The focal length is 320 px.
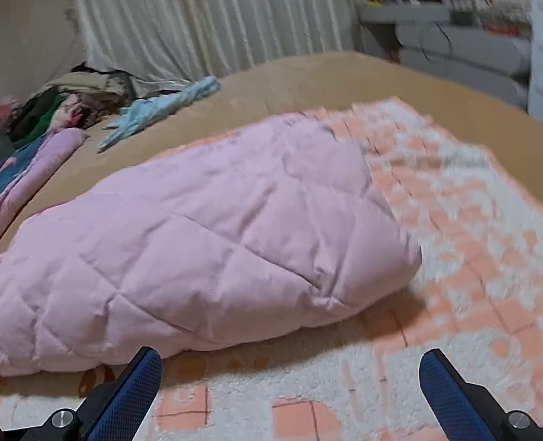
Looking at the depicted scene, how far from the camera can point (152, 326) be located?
208 millimetres

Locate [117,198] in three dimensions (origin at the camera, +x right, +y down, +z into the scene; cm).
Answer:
(-16.0, -2.6, 30.4)

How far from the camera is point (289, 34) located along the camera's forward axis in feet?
7.832

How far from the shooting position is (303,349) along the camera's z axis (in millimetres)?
230

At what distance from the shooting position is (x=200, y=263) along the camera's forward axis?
0.710ft

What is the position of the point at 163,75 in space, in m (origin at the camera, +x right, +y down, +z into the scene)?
(-0.926, -1.266, 2.430)

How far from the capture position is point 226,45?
7.879ft

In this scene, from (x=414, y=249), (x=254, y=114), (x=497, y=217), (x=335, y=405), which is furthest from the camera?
(x=254, y=114)

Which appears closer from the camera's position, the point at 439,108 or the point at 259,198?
the point at 259,198

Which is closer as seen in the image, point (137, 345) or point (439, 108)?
point (137, 345)

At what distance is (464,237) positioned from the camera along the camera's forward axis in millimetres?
265

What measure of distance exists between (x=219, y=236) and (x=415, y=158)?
0.962ft

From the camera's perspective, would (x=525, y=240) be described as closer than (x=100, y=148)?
Yes

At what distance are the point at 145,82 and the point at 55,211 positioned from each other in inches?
97.68

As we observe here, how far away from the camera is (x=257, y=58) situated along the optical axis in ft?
8.161

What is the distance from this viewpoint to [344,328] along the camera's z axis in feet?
0.771

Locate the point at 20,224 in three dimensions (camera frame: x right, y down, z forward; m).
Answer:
(-0.768, -0.020, 0.752)

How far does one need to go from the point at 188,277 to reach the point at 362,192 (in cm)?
13.9

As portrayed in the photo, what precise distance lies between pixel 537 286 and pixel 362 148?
29.5 cm

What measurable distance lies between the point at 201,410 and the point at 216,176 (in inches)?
7.99

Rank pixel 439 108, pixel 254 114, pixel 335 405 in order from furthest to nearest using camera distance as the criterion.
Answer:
pixel 254 114
pixel 439 108
pixel 335 405

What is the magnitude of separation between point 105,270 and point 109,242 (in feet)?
0.086

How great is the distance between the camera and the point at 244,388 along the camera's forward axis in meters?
0.215
